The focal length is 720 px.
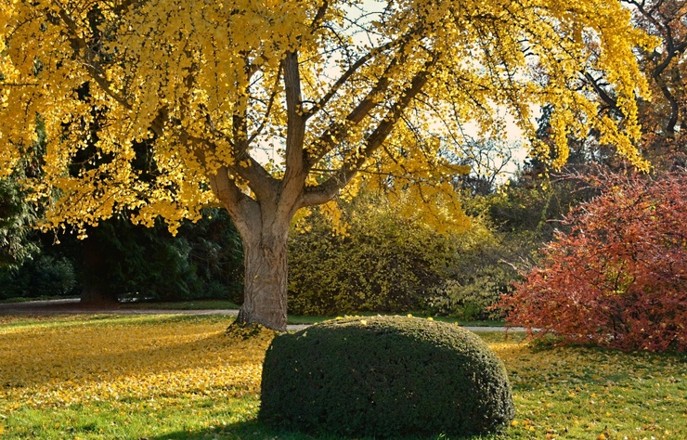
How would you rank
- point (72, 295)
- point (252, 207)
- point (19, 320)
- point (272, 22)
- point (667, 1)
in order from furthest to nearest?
point (72, 295) > point (667, 1) > point (19, 320) > point (252, 207) > point (272, 22)

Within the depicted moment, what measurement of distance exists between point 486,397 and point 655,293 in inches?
210

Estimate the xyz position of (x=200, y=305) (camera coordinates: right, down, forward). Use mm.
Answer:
(-4712, 2821, 23533)

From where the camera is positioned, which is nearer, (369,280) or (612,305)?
(612,305)

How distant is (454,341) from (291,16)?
11.9 feet

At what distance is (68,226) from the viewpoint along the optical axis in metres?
22.5

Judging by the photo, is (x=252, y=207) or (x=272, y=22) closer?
(x=272, y=22)

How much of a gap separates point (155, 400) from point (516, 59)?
668 centimetres

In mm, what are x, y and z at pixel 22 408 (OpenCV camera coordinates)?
(-3147, 1854, 7013)

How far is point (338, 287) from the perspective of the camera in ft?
63.3

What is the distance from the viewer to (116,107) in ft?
40.2

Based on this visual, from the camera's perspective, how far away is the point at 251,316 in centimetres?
1197

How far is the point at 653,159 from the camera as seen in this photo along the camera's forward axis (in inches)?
910

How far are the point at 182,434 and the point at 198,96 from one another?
544cm

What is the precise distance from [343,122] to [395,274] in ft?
30.7

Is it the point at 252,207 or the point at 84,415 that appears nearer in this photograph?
the point at 84,415

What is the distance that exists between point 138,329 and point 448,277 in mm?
8045

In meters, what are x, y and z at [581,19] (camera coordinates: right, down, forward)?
(3.05, -2.57, 9.21)

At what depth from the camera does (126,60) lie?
9044 millimetres

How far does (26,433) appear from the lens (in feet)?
19.8

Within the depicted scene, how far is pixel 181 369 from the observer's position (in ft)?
29.8

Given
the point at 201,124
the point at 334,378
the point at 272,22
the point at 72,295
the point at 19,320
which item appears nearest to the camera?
the point at 334,378

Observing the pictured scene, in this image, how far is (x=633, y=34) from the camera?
9146 millimetres
